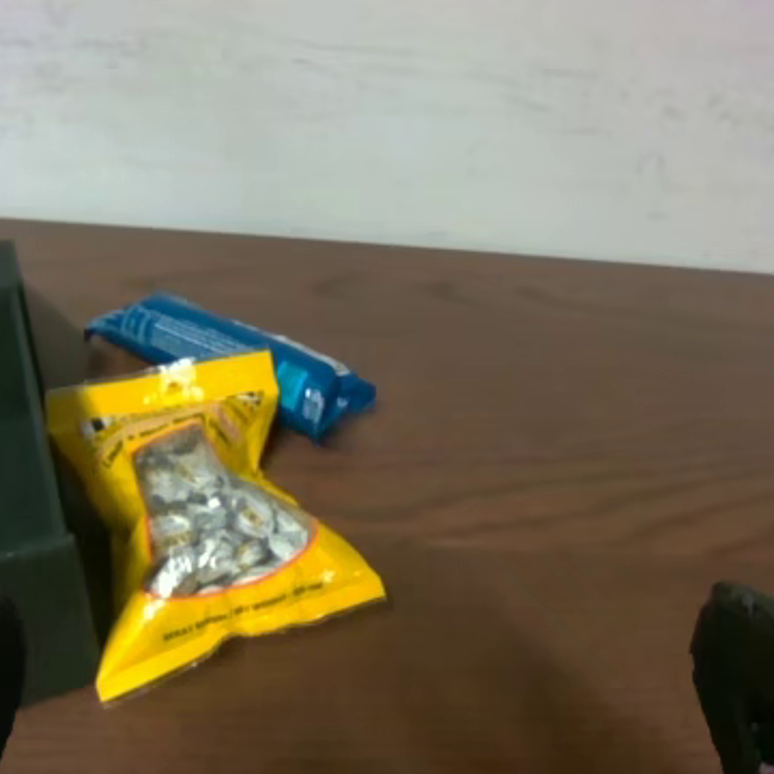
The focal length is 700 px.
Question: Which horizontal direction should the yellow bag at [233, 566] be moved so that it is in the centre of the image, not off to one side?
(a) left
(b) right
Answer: b

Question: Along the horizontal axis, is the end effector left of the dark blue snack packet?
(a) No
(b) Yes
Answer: a

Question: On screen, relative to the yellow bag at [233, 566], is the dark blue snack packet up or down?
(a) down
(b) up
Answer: b

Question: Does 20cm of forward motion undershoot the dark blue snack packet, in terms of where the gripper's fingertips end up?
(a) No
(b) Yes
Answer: b

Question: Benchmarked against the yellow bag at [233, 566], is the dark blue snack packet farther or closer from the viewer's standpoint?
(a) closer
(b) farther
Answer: b

